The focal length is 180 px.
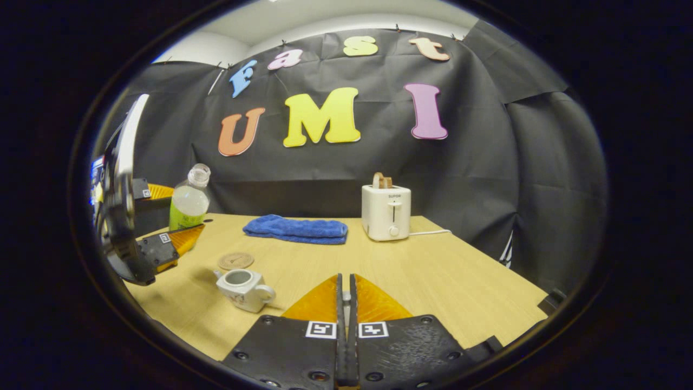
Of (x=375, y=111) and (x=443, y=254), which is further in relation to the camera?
(x=375, y=111)

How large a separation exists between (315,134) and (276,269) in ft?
2.154

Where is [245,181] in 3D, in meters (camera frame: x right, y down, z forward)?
(-0.540, -0.108, 0.795)

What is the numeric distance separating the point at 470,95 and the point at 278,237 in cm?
107.2

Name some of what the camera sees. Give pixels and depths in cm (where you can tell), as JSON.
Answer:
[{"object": "bottle", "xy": [189, 200]}, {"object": "round coaster", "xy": [235, 261], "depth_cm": 31.7}, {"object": "folded blue towel", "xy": [296, 228], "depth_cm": 49.9}, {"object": "wooden table", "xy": [433, 281], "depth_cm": 25.9}, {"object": "white toaster", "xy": [385, 212], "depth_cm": 47.1}, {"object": "teapot", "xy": [243, 287], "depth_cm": 15.5}]

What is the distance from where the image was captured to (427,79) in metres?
0.589

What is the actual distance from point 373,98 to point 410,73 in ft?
0.939

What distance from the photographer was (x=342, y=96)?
70.2cm

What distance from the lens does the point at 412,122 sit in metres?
0.632

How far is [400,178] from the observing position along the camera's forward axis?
2.275ft

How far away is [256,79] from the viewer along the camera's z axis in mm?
795

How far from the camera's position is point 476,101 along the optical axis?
532 millimetres

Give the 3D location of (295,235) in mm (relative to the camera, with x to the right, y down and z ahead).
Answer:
(-160, 125, 503)

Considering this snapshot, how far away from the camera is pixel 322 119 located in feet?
2.390

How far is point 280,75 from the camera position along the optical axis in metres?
0.767

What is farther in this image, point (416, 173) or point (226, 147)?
point (226, 147)

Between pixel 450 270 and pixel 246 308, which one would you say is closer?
pixel 246 308

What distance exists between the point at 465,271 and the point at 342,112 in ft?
2.638
